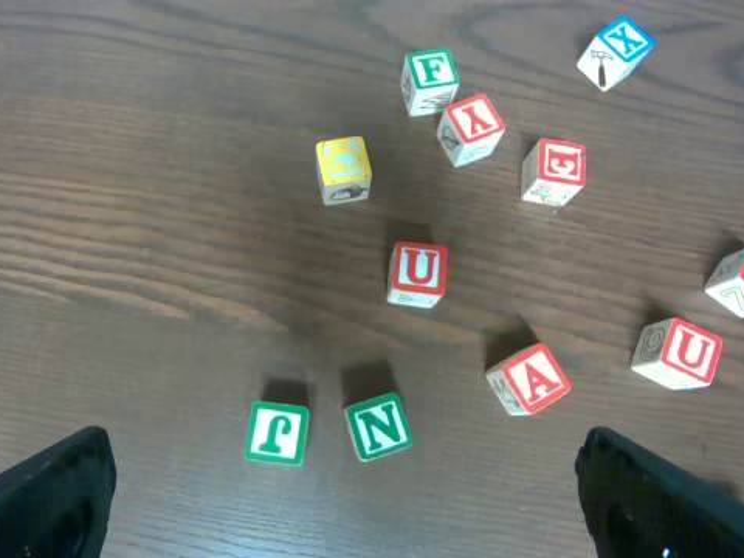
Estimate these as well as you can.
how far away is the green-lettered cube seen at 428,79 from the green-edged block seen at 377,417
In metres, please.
0.217
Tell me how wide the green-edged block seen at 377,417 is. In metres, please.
0.029
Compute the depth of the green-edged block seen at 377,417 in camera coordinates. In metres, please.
0.265
